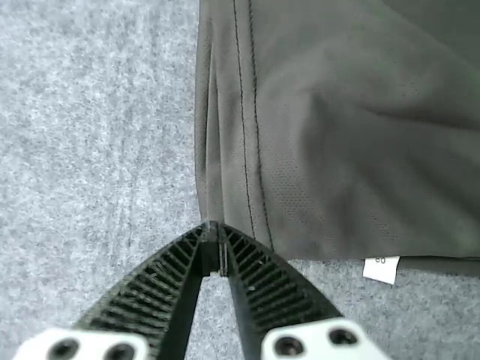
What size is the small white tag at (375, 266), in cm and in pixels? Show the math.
Real size ≈ 1.5 cm
Edge pixels: (364, 264), (396, 270)
Size in the image = √((396 - 364)² + (270 - 264)²) = 33 px
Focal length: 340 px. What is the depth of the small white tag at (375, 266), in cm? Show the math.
Depth = focal length · real size / size in the image = 340 · 1.5 / 33 = 15.5 cm
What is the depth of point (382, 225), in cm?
15.7
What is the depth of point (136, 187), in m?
0.17
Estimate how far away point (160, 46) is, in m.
0.16
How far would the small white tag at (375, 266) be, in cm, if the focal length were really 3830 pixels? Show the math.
Depth = focal length · real size / size in the image = 3830 · 1.5 / 33 = 174.1 cm
